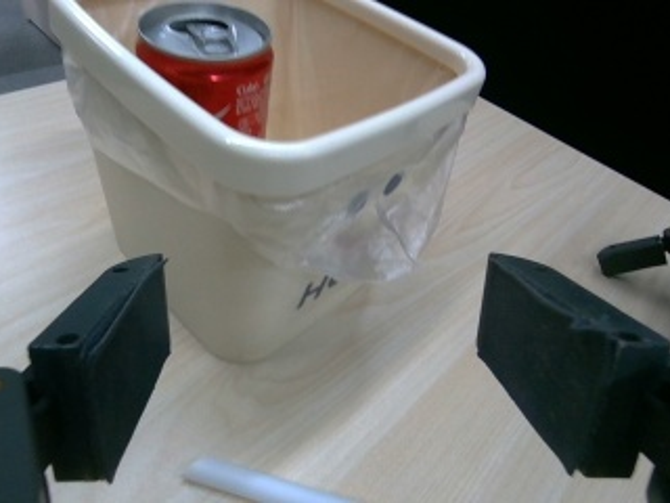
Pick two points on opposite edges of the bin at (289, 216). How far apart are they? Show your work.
Real span ~ 18.4 cm
Edge pixels: (101, 181), (447, 181)
Span in pixels = 447 - 101 = 346 px
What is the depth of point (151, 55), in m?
0.170
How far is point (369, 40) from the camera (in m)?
0.257
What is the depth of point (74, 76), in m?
0.195
